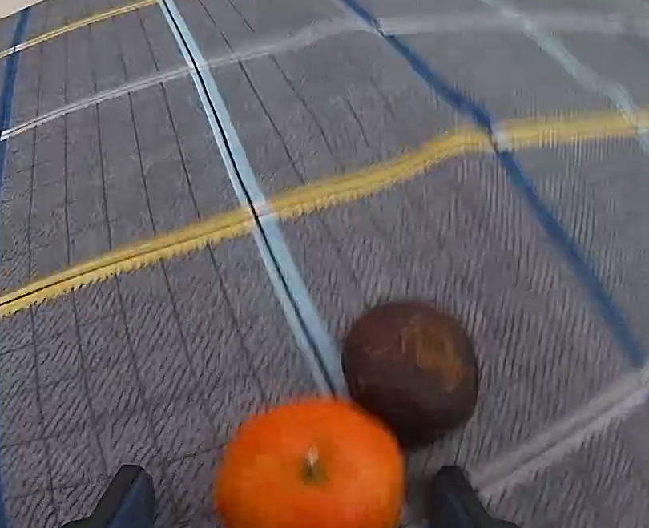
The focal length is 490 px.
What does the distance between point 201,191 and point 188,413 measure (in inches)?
3.27

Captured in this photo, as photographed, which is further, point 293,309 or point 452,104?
point 452,104

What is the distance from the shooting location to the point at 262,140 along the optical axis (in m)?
0.191

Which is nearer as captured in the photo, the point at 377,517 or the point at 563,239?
the point at 377,517

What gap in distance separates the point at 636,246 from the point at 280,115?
0.503ft

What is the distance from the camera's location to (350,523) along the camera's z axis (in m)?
0.086

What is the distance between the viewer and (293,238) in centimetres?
16.1

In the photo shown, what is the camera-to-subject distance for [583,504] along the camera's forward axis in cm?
11.2

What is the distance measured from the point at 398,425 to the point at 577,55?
0.875 feet

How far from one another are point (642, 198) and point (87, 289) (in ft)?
0.735

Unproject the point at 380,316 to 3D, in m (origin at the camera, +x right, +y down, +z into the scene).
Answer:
(0.014, 0.013, 0.120)

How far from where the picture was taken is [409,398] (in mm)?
108

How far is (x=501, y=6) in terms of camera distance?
0.952 ft

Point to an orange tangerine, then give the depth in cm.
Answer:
[312,489], 8.6 cm

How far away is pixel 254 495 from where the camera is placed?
0.087 m

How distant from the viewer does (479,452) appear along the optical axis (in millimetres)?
121

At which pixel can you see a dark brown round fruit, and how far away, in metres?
[411,372], 0.110 metres

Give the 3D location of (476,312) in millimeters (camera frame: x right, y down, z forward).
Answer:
(47, 14, 147)

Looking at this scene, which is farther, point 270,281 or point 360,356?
point 270,281
